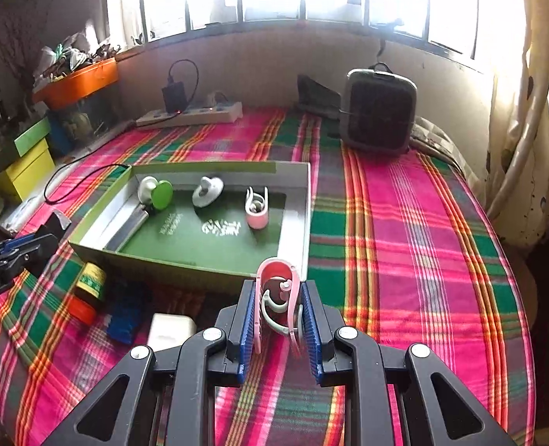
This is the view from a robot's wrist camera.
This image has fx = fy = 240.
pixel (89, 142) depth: 483 mm
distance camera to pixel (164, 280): 185 mm
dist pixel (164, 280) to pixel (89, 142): 573 mm
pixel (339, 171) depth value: 316 mm
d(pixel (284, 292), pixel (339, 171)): 239 mm
